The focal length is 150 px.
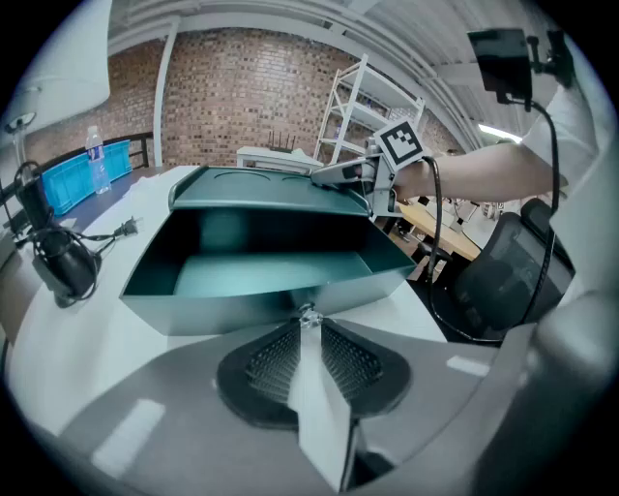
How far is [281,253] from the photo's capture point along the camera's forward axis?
0.198 m

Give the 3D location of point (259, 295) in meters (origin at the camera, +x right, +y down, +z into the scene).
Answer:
(-0.030, 0.028, 0.081)

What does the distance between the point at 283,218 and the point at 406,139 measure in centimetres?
20.2

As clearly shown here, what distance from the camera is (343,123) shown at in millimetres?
1158

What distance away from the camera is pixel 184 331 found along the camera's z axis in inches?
3.43

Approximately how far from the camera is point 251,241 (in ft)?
0.561

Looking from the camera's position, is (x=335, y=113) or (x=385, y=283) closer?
(x=385, y=283)

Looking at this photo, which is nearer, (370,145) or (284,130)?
(370,145)

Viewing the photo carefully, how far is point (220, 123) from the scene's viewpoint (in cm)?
137.4

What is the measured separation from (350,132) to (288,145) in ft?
2.977

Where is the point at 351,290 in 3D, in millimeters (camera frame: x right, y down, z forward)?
(35, 36, 118)

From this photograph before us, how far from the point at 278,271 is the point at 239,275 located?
0.149 ft

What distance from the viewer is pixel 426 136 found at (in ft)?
6.290

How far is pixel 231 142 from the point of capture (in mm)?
1580

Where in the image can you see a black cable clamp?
[63, 266]

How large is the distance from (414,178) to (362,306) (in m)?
0.209

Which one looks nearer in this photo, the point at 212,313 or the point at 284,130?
the point at 212,313

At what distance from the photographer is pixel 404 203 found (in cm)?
92.9
